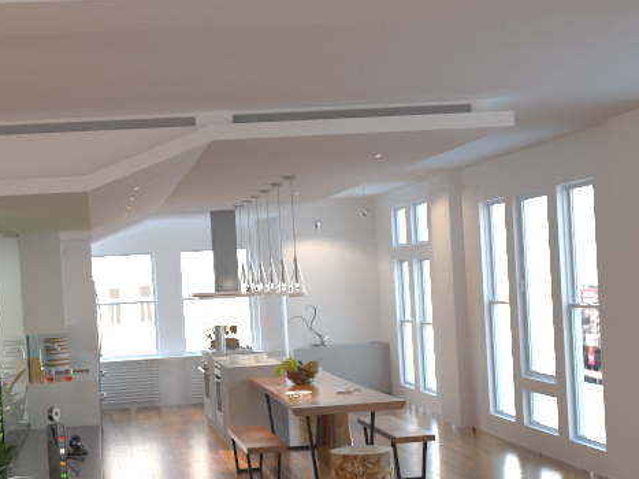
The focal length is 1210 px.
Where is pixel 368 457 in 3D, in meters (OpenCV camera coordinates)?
(0.35, 1.57, 8.72)

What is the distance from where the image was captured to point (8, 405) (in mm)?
9191

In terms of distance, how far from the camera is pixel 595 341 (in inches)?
389

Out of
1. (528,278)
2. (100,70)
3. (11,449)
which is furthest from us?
(528,278)

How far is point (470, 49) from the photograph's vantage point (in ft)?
18.8

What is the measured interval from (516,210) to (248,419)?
3.32m

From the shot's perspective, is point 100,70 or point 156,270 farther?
point 156,270

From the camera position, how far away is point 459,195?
511 inches

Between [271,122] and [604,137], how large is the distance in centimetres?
332

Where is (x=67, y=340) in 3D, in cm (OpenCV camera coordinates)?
(-295, 117, 1400)

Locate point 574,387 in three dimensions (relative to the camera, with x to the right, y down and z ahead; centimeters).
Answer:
(212, 125, 1031)

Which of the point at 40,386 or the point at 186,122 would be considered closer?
the point at 186,122

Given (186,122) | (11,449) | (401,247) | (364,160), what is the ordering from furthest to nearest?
(401,247) → (364,160) → (11,449) → (186,122)

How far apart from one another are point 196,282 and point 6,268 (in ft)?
23.8

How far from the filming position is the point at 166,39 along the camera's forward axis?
4938mm

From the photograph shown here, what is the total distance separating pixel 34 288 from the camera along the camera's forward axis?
1152cm

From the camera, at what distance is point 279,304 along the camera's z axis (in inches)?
669

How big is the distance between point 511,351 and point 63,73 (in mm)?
7247

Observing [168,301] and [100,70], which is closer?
[100,70]

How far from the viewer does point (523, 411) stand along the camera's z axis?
11369mm

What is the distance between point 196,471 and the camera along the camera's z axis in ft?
35.4

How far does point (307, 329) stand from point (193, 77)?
10.9 m

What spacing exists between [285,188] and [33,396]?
3.15m
